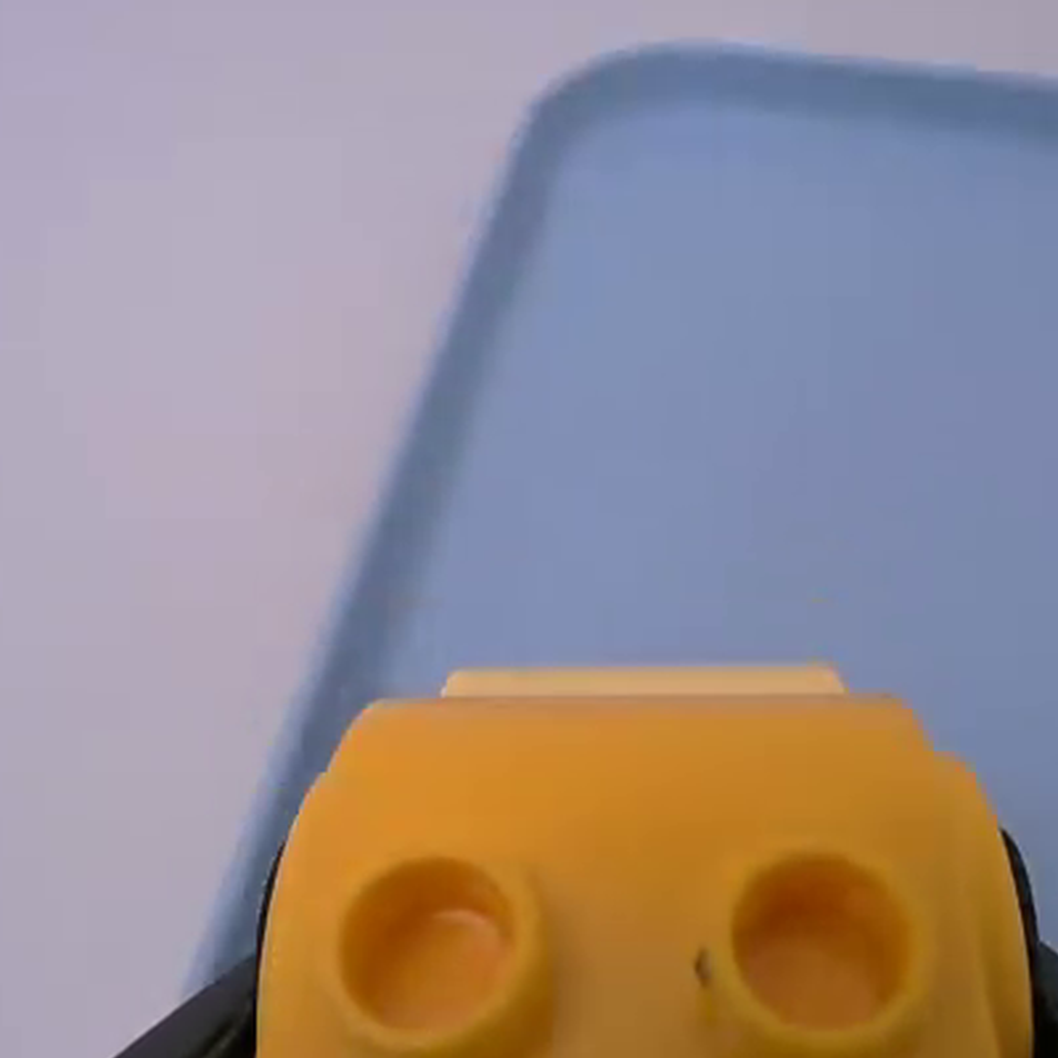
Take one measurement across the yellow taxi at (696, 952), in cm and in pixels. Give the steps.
Physical size ≈ 5.5 cm
Opposite edges: (263, 952), (1024, 952)
Size in pixels = 1024 - 263 = 761 px
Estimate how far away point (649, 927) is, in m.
0.07
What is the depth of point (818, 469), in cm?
18.5
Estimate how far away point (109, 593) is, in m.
0.17
